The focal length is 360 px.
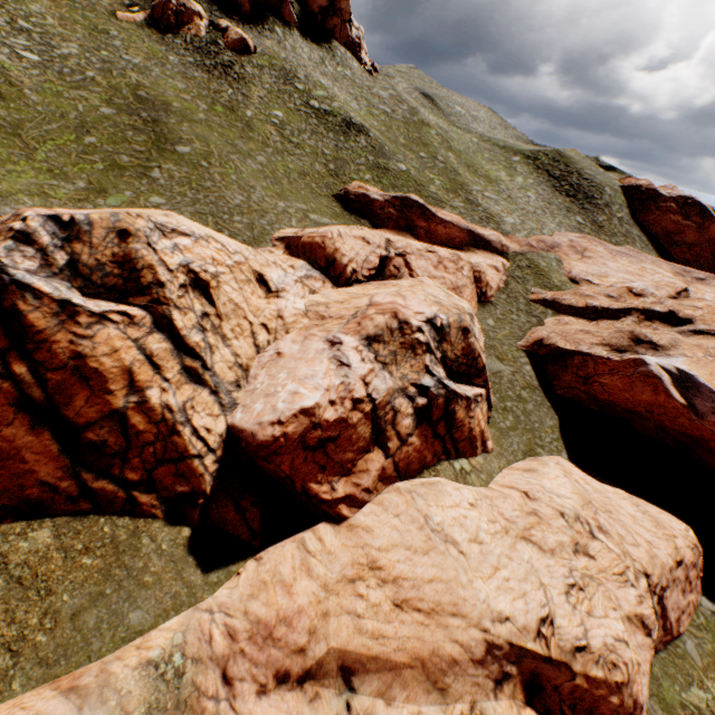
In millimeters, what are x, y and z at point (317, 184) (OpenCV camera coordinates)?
(-3841, -16717, 34625)

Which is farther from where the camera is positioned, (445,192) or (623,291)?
(445,192)

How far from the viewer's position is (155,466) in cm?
1393

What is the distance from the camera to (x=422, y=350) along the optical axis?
1802 centimetres

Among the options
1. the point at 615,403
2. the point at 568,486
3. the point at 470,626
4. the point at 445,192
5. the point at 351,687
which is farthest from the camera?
the point at 445,192

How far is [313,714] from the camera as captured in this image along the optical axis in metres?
11.3

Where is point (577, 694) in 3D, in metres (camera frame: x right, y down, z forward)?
(7.75, 11.90, 12.62)

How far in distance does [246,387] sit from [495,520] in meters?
13.5

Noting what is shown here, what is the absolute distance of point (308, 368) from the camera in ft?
54.4

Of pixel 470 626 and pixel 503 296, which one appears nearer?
pixel 470 626

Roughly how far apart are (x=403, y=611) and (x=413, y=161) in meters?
45.3

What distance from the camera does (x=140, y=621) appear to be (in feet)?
39.7

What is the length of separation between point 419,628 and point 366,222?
101 feet

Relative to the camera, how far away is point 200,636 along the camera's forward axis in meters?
11.9

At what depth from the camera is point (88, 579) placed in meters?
12.3

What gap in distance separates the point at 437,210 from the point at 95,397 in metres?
33.8

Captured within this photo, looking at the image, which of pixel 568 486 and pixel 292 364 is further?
pixel 568 486

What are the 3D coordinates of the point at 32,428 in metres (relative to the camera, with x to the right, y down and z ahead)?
(-11.42, 2.50, 12.58)

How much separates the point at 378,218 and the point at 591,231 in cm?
3338

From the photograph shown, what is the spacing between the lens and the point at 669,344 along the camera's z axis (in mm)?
24906

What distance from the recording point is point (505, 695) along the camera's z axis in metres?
12.6

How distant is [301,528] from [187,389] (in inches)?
307

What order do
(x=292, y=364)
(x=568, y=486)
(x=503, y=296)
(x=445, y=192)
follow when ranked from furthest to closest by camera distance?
(x=445, y=192), (x=503, y=296), (x=568, y=486), (x=292, y=364)
